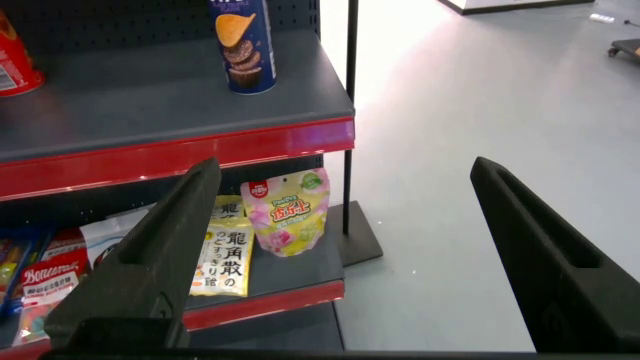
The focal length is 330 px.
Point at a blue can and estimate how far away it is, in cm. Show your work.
Position in the image: (252, 24)
Edges: (220, 48), (270, 41)
Apparent size = sqrt((270 - 220)**2 + (48 - 41)**2) = 50 px
True size ~ 6.1 cm
Distance from the camera = focal length * true size / apparent size = 330 * 6.1 / 50 = 40.3 cm
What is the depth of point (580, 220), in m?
1.521
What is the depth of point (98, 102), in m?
0.432
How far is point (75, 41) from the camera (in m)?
0.542
